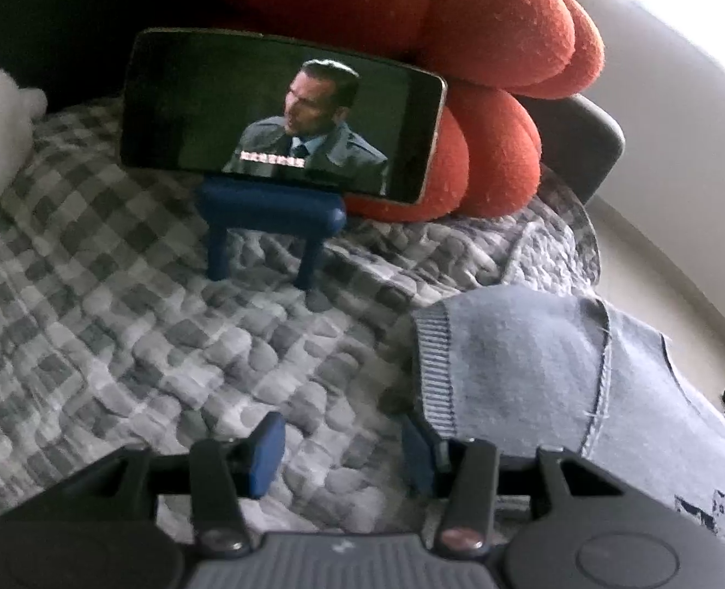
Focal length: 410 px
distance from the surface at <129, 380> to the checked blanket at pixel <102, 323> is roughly 3.9 centimeters
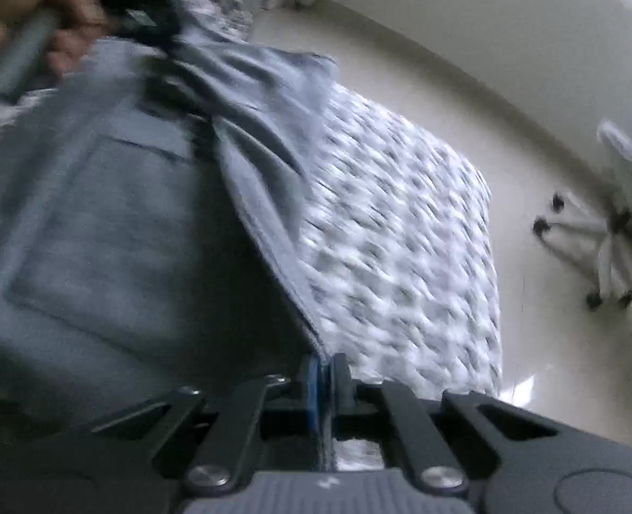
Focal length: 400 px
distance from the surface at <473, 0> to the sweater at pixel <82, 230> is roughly 214.3 centimeters
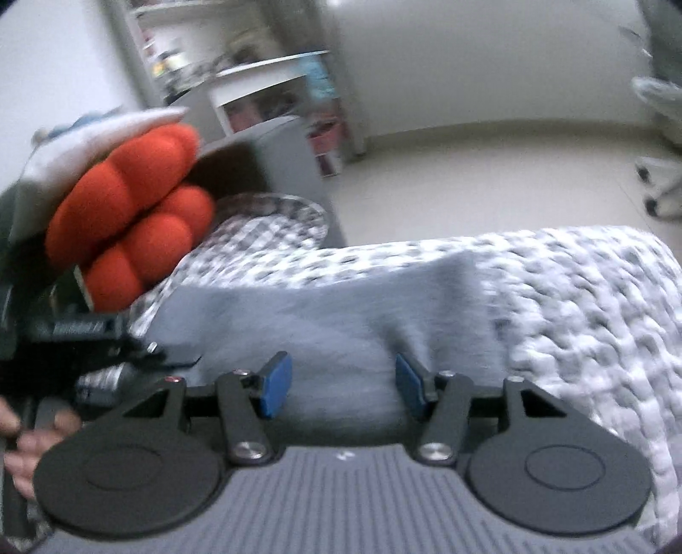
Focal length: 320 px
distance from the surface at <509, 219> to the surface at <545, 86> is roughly 111.7 centimeters
